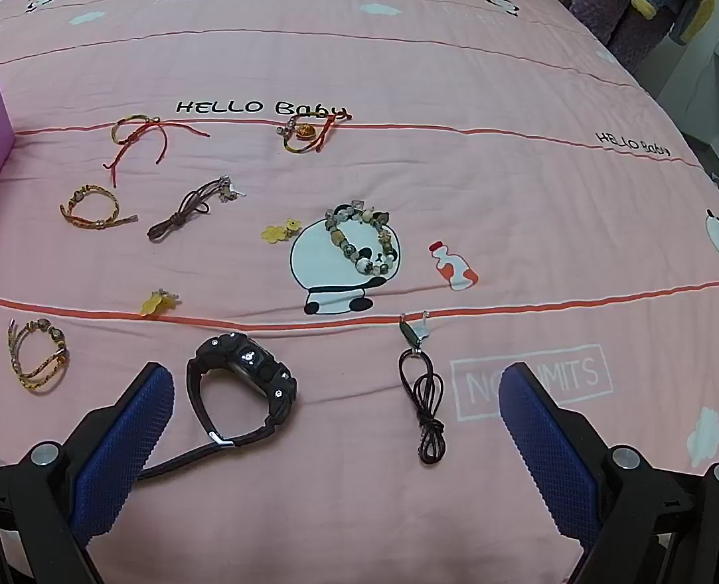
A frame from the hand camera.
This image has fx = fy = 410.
**Question:** If I'm looking through this camera, how far away is the spot at (318, 331)? Answer in a sentence.
**Answer:** That's 292 mm.

**Question:** How far away from the viewer does the spot at (569, 553) sit? Tell me briefly.
**Answer:** Depth: 226 mm.

**Question:** Depth estimate for the spot at (447, 66), please. Tell me briefly.
**Answer:** Roughly 541 mm from the viewpoint.

**Question:** Estimate, in the real 3D scene, the distance from the spot at (569, 553) to the spot at (72, 259). Tell me briefly.
**Answer:** Just about 457 mm.

